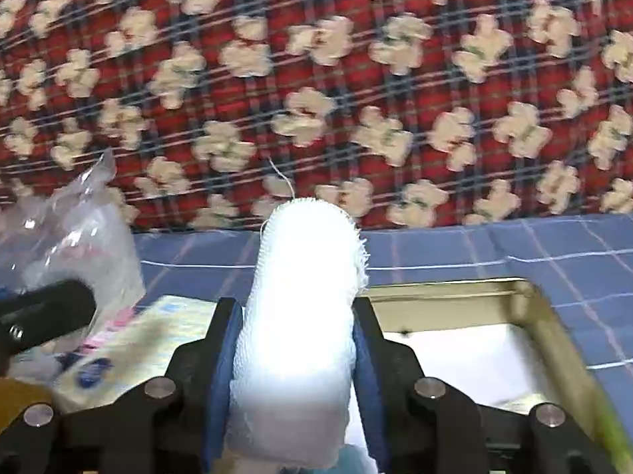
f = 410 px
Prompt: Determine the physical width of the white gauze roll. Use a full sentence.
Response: To grasp the white gauze roll, the gripper must open about 1 inch.

